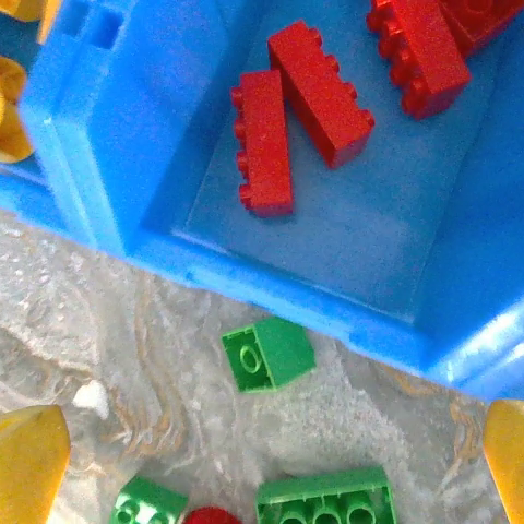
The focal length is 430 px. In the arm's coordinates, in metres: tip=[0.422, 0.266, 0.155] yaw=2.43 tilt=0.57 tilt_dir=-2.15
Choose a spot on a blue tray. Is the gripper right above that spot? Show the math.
Blue tray: pixel (456, 253)
Going straight down, the gripper lands at: (295, 364)
Offset right in the image ~ 0.069 m
Offset up in the image ~ 0.048 m
Image right, in the arm's axes = (cos(yaw), sin(yaw)) = (cos(2.43), sin(2.43)) = (-0.757, 0.653)
Image up, in the arm's axes = (-sin(yaw), cos(yaw)) = (-0.653, -0.757)
Move = offset right * image right + offset up * image up = 0.069 * (-0.757, 0.653) + 0.048 * (-0.653, -0.757) = (-0.084, 0.009) m
Goal = tip + move = (0.422, 0.266) + (-0.084, 0.009) = (0.338, 0.275) m
Length of the move = sqrt((-0.084)**2 + 0.009**2) = 0.084 m
Lined up (within 0.02 m)? 0.084 >= 0.02, so no
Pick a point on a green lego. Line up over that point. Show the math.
Green lego: pixel (269, 352)
Going straight down, the gripper lands at: (295, 364)
Offset right in the image ~ -0.012 m
Offset up in the image ~ 0.007 m
Image right, in the arm's axes = (cos(yaw), sin(yaw)) = (cos(2.43), sin(2.43)) = (-0.757, 0.653)
Image up, in the arm's axes = (-sin(yaw), cos(yaw)) = (-0.653, -0.757)
Move = offset right * image right + offset up * image up = -0.012 * (-0.757, 0.653) + 0.007 * (-0.653, -0.757) = (0.005, -0.013) m
Goal = tip + move = (0.422, 0.266) + (0.005, -0.013) = (0.427, 0.253) m
Length of the move = sqrt(0.005**2 + (-0.013)**2) = 0.014 m
Lined up before the move (within 0.02 m)? 0.014 < 0.02, so yes
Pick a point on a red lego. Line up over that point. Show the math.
Red lego: pixel (322, 100)
Going straight down, the gripper lands at: (295, 364)
Offset right in the image ~ 0.016 m
Offset up in the image ~ 0.122 m
Image right, in the arm's axes = (cos(yaw), sin(yaw)) = (cos(2.43), sin(2.43)) = (-0.757, 0.653)
Image up, in the arm's axes = (-sin(yaw), cos(yaw)) = (-0.653, -0.757)
Move = offset right * image right + offset up * image up = 0.016 * (-0.757, 0.653) + 0.122 * (-0.653, -0.757) = (-0.092, -0.082) m
Goal = tip + move = (0.422, 0.266) + (-0.092, -0.082) = (0.330, 0.184) m
Length of the move = sqrt((-0.092)**2 + (-0.082)**2) = 0.123 m
Lined up before the move (within 0.02 m)? 0.123 >= 0.02, so no
